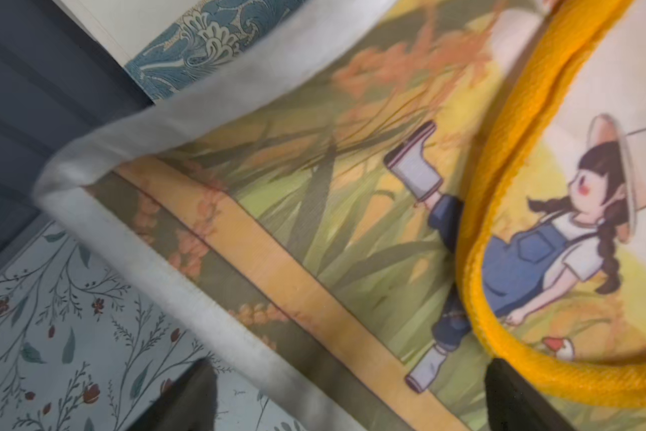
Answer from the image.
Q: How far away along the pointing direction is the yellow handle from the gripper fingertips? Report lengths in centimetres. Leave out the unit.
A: 4.5
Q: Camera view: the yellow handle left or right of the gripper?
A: right
